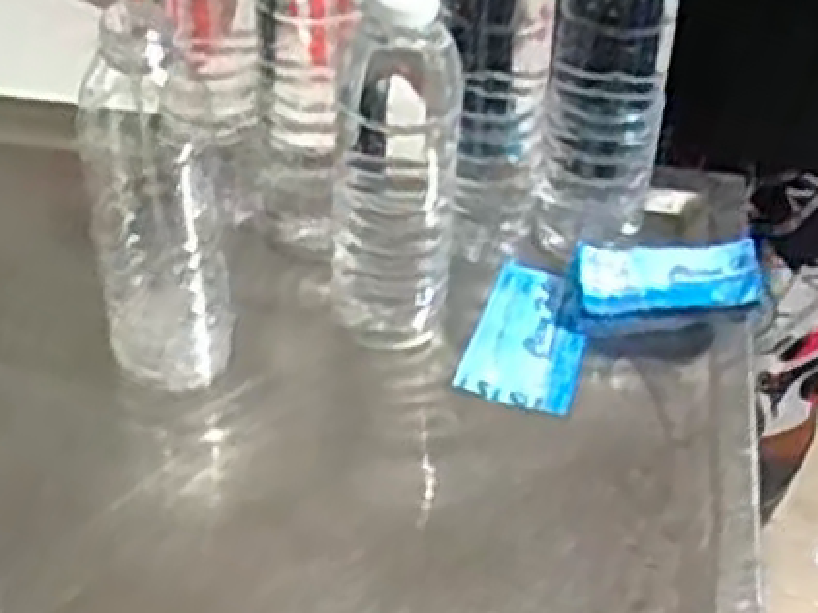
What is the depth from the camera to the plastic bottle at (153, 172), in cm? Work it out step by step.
Opposite edges: (127, 0), (177, 393)
True size parallel to the image plane ≈ 18.6 cm
Apparent size = sqrt((177 - 127)^2 + (393 - 0)^2) = 396 px
Focal length ≈ 1340 px
Depth = focal length * true size / apparent size = 1340 * 18.6 / 396 = 62.9 cm
